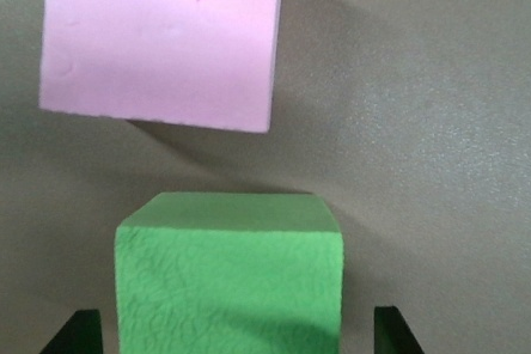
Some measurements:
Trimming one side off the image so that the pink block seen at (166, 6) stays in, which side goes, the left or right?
right
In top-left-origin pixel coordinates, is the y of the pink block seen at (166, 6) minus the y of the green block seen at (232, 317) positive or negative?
negative
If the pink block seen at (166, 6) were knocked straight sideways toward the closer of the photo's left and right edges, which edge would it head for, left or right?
left
